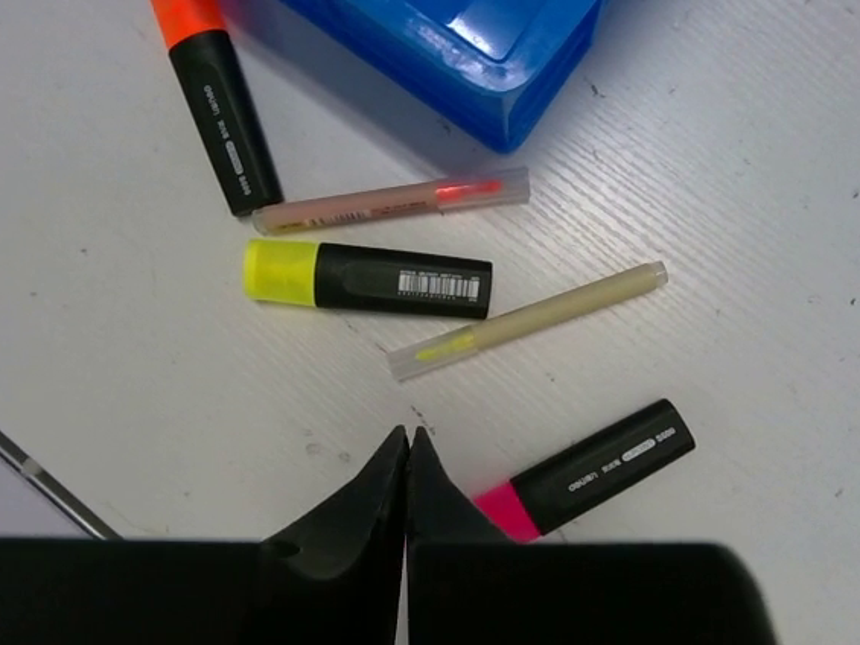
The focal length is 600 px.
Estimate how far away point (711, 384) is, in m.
0.24
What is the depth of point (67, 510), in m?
0.29
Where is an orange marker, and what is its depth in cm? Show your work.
Position in the image: (192, 23)
Edge pixels: (191, 110), (247, 91)
Size in pixels = √((247 - 191)² + (110 - 91)²) = 59 px
Physical size ≈ 2.6 cm
Depth = focal length × physical size / size in pixels = 600 × 2.6 / 59 = 26.4 cm
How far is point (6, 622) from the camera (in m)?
0.03
